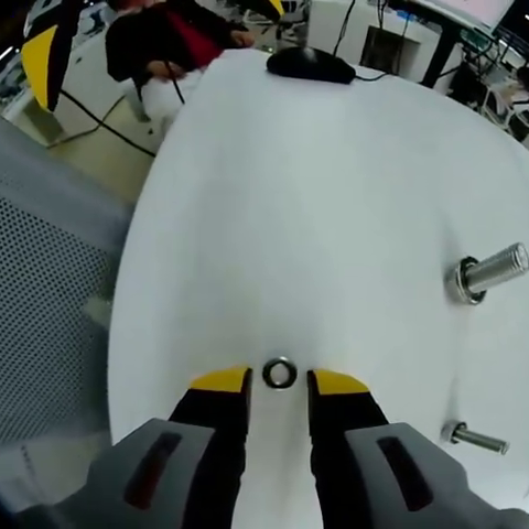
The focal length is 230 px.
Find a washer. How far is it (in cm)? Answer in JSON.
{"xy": [280, 374], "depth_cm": 12.3}
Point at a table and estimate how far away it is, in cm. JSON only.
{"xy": [272, 220], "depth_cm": 15.1}
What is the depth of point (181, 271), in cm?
14.2
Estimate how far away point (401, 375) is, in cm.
11.9
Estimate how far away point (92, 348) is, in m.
0.128
